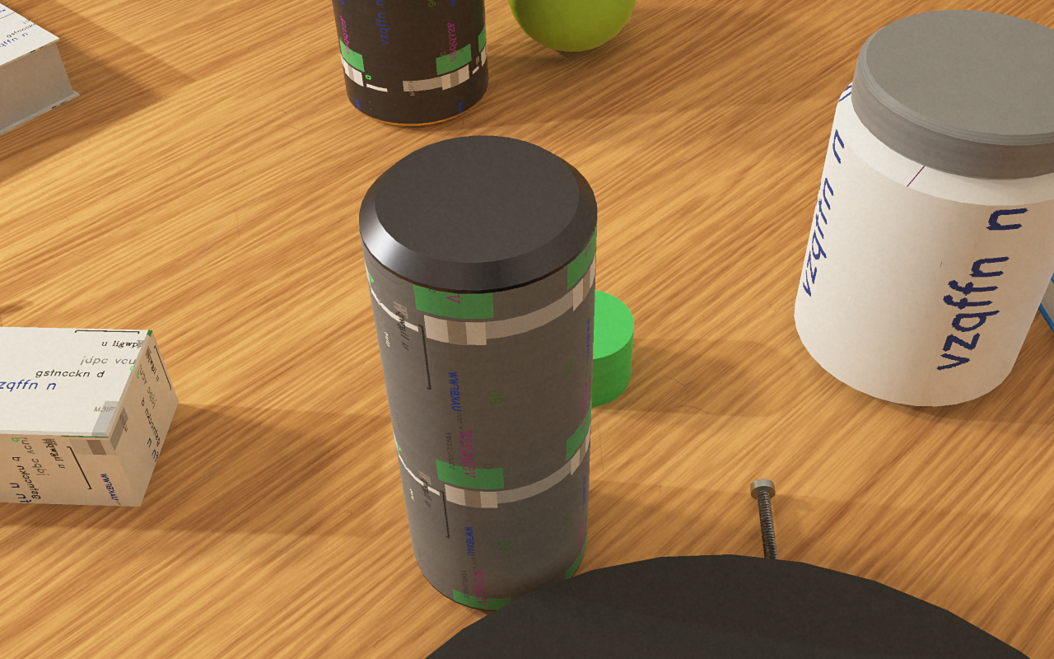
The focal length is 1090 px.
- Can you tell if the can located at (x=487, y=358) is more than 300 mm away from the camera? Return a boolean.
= false
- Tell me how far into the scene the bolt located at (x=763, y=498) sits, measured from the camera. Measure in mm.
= 338
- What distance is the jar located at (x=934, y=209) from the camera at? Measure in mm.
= 309
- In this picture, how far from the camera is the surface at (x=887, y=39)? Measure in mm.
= 327
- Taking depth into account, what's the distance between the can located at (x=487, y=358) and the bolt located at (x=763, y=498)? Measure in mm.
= 136
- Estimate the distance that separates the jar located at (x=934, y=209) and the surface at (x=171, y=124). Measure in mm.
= 340
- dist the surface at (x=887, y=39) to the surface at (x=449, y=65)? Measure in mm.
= 203
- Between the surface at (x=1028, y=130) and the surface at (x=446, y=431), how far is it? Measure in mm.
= 175
